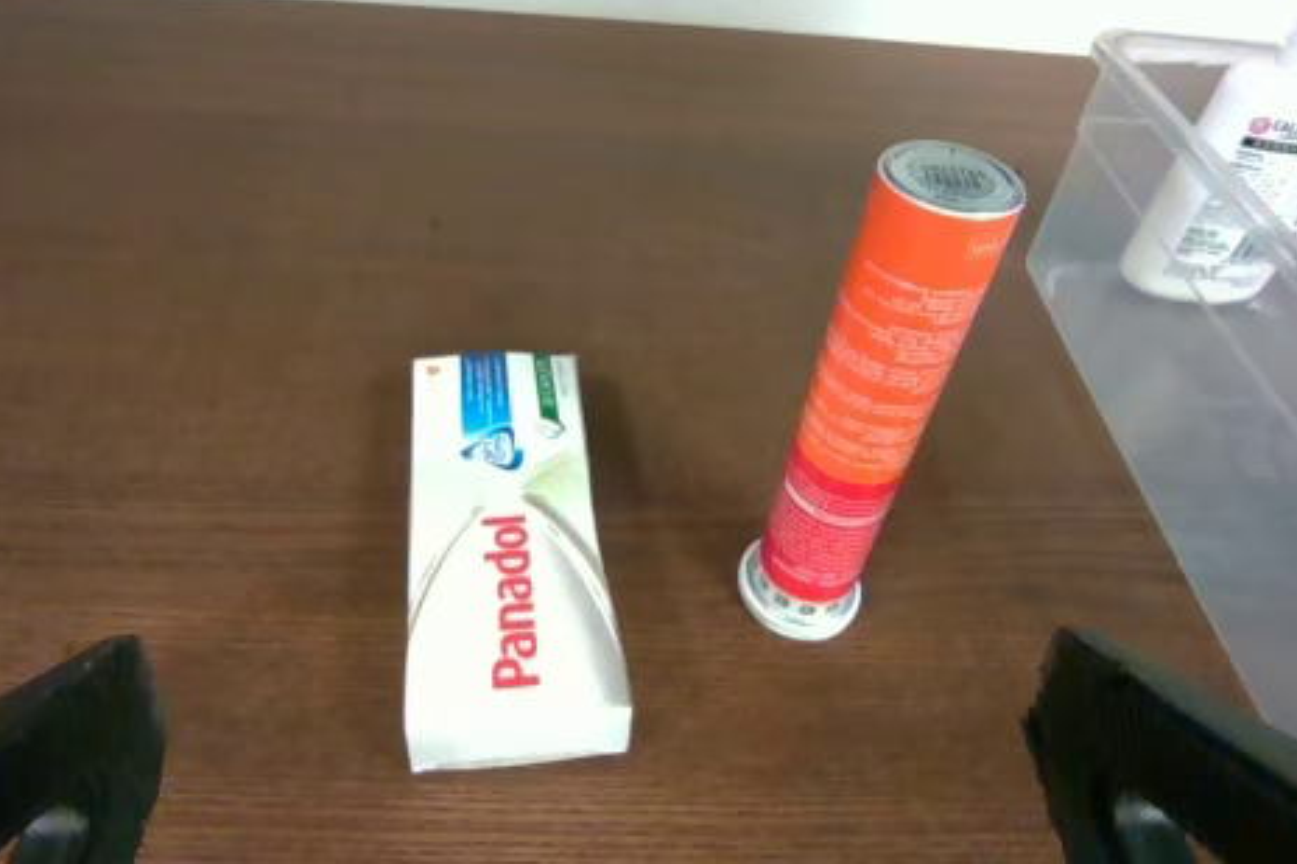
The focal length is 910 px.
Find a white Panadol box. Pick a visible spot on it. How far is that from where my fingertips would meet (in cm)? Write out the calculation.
Where the fingertips would meet: pixel (597, 684), depth ≈ 9.5 cm
White Panadol box: pixel (512, 641), depth ≈ 21.1 cm
Ahead = object depth - fingertip depth = 21.1 - 9.5 = 11.6 cm
Right of the fingertips ≈ -2.1 cm
Down from the fingertips ≈ 3.1 cm
Distance = sqrt(ahead^2 + right^2 + down^2) = sqrt(11.6^2 + (-2.1)^2 + 3.1^2) = 12.2 cm
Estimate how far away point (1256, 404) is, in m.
0.254
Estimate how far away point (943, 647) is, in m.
0.252
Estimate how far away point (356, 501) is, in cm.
27.3
